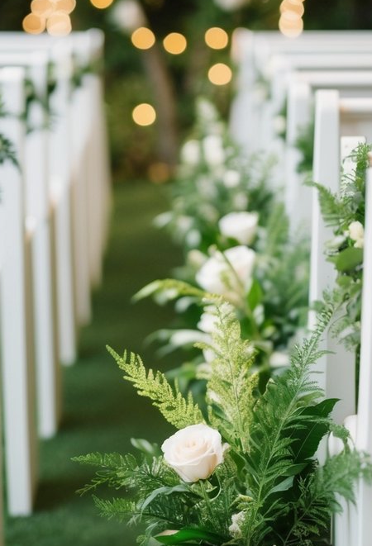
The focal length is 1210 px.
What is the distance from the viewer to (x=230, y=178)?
12.4ft

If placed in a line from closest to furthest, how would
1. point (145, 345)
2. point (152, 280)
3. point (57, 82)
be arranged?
point (57, 82)
point (145, 345)
point (152, 280)

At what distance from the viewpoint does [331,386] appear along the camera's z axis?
1.82m

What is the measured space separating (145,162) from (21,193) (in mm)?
5355

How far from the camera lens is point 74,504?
3.02 metres

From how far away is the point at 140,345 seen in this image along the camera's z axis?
428cm

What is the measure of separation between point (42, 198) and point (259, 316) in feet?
4.28

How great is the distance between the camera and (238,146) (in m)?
3.84

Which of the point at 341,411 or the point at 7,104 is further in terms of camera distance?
the point at 7,104

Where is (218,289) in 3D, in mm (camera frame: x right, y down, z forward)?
(64, 33, 2385)

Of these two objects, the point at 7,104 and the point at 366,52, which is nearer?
the point at 7,104

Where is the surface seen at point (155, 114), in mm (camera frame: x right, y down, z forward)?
(-202, -1055, 8114)

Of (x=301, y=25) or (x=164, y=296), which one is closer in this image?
(x=164, y=296)

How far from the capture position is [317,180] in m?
1.91

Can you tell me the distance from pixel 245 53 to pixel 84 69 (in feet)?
5.26

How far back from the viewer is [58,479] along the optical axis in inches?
126

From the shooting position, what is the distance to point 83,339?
456cm

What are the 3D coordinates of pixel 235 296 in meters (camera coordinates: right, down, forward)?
(0.10, 0.05, 2.40)

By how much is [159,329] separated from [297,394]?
2.92 metres

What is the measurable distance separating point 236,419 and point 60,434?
194 centimetres

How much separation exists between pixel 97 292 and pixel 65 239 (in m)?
0.99

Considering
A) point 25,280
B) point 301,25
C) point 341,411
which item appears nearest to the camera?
point 341,411

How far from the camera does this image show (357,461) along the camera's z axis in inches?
54.3
